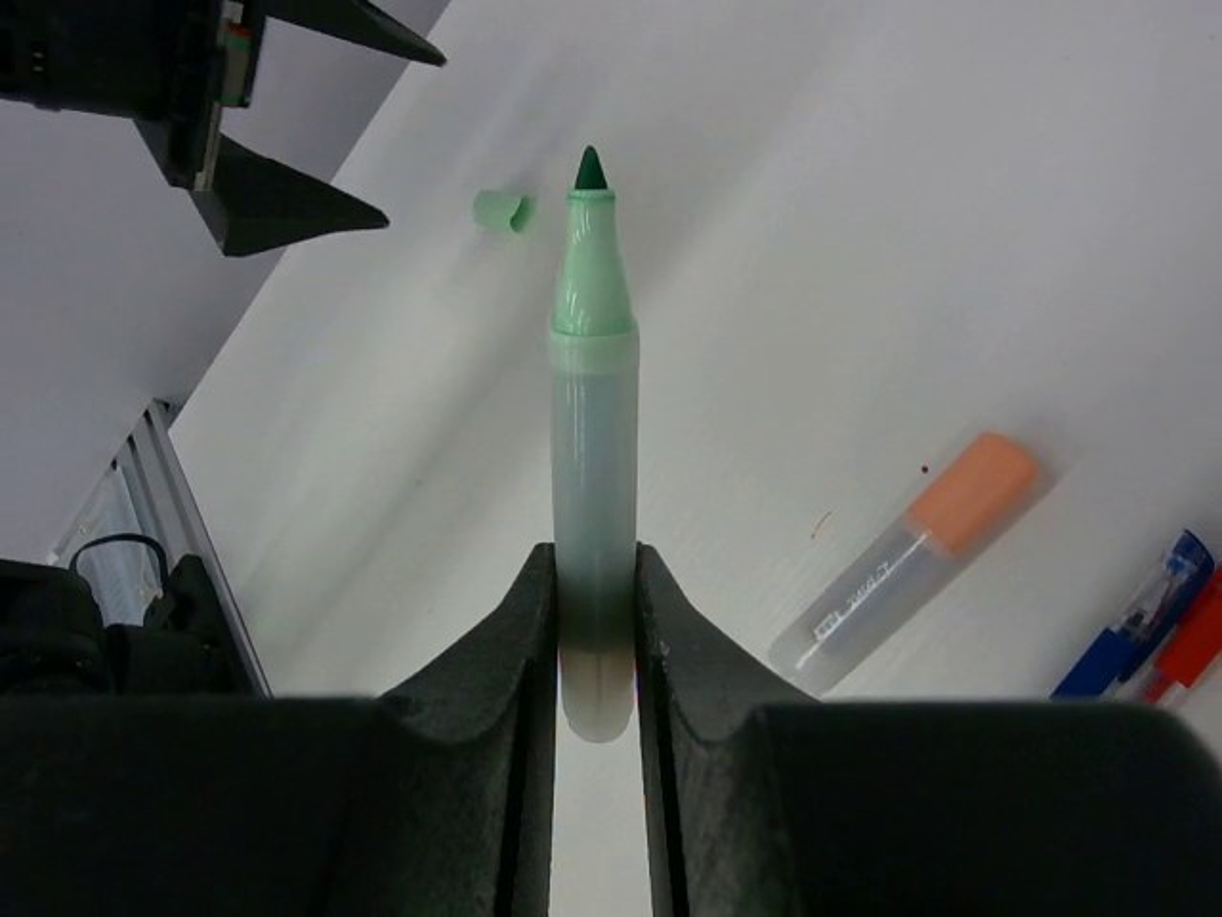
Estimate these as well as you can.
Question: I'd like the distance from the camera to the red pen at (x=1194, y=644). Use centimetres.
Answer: It's 22.0 centimetres away.

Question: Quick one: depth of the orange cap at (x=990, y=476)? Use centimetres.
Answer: 25.7 centimetres, roughly.

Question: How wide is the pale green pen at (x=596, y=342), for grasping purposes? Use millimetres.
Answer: 13 millimetres or so.

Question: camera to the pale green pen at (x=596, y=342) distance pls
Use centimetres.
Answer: Around 10.9 centimetres.

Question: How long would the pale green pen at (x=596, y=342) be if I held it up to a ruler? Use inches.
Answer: 3.9 inches end to end.

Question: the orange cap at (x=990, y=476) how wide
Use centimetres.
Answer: It's about 2.4 centimetres across.

